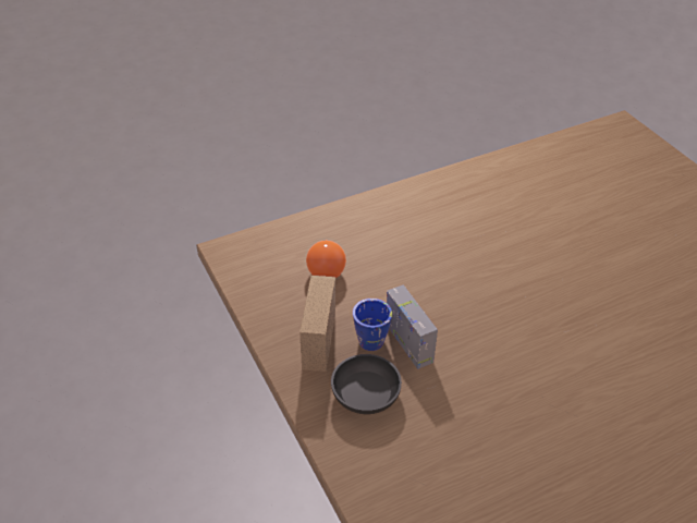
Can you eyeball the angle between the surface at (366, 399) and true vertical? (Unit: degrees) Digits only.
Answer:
90
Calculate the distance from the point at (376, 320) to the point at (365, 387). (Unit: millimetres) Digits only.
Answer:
118
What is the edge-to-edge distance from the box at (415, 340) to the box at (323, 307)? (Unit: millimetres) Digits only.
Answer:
81
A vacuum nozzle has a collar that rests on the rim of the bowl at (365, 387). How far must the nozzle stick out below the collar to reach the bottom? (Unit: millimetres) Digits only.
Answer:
23
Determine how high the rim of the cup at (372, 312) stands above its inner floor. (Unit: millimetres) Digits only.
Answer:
61
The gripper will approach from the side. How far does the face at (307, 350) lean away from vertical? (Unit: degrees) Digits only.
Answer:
0
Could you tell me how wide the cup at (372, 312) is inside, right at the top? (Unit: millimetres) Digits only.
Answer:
53
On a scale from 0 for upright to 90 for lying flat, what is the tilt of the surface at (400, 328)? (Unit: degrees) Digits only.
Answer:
0
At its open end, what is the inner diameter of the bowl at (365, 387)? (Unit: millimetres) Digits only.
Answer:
96
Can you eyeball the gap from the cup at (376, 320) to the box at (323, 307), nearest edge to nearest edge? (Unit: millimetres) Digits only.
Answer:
33
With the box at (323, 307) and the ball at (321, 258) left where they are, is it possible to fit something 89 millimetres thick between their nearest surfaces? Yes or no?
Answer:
no
